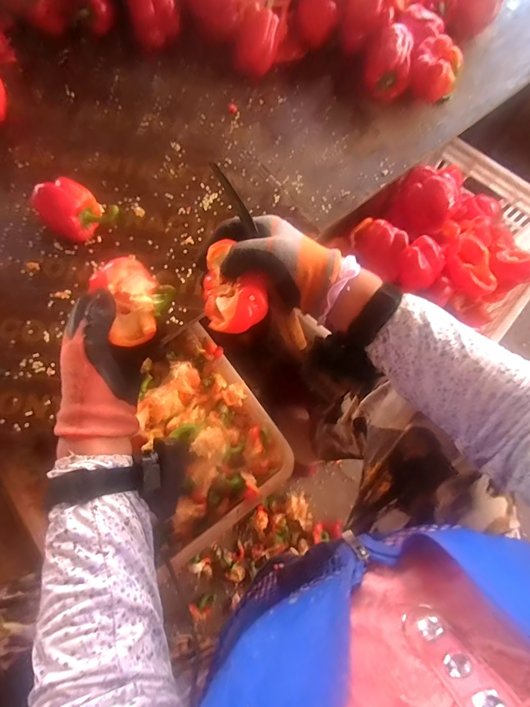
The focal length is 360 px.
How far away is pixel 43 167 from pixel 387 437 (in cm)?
65.4

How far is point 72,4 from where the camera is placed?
0.601 metres

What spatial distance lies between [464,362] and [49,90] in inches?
30.83

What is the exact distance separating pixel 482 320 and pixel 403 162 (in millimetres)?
311

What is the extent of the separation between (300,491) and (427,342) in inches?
22.34

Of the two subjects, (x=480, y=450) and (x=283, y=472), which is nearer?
(x=480, y=450)

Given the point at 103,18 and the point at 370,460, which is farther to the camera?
the point at 103,18

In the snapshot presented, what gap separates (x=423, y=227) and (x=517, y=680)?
2.040ft

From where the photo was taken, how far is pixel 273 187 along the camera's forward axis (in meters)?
0.584

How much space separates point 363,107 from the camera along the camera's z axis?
25.50 inches

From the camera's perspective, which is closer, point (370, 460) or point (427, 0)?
point (370, 460)

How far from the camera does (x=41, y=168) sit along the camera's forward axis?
1.866ft

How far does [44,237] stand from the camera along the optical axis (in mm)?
537

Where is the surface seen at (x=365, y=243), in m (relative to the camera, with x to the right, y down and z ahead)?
(0.168, -0.184, 0.595)

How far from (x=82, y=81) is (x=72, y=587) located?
770mm

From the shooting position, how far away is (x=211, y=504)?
499 millimetres

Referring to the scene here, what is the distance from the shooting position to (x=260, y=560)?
728 millimetres

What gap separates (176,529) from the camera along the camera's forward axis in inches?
19.80

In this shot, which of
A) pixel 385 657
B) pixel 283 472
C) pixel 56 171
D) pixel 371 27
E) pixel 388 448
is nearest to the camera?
pixel 385 657

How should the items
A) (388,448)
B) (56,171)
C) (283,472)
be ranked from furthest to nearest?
(56,171) > (283,472) > (388,448)

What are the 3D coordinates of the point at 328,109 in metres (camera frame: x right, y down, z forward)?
(0.116, -0.445, 0.650)

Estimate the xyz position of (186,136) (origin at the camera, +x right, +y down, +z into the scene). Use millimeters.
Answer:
(-134, -370, 606)

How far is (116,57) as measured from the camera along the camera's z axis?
0.637 m
